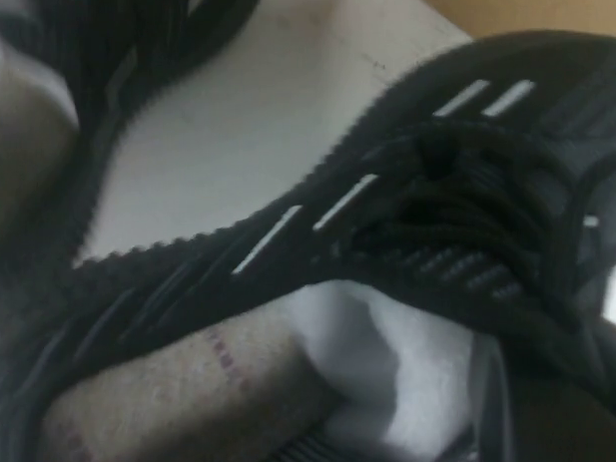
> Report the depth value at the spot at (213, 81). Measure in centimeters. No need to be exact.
Around 39 cm
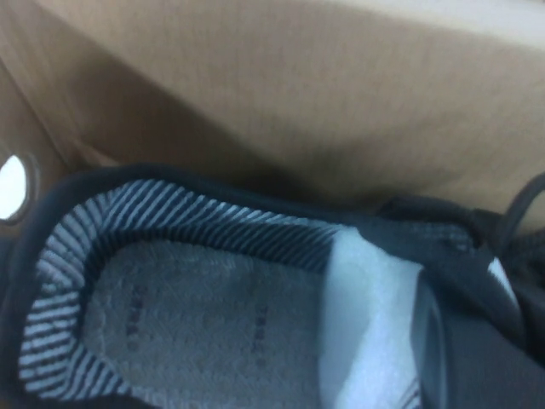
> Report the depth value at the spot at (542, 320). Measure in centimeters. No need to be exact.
Around 9 cm
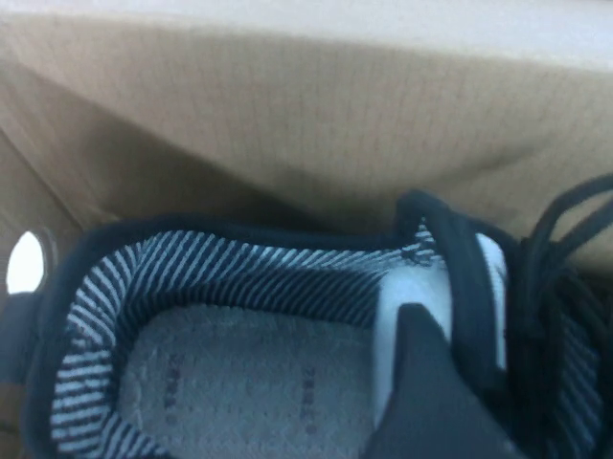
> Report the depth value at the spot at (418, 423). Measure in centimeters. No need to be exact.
Around 7 cm
